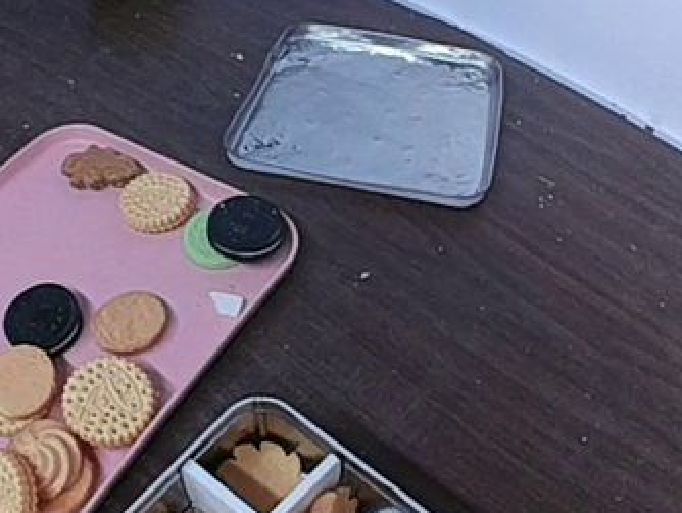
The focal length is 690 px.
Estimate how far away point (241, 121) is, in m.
0.486
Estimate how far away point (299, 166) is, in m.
0.462
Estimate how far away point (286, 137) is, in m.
0.478
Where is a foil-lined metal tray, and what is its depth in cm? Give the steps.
Position in the image: (384, 113)
Endpoints: (254, 90), (497, 134)
Apparent size = √((497 − 254)² + (134 − 90)²) = 247 px
True size ≈ 18.9 cm
Depth = focal length × true size ÷ apparent size = 690 × 18.9 ÷ 247 = 52.8 cm
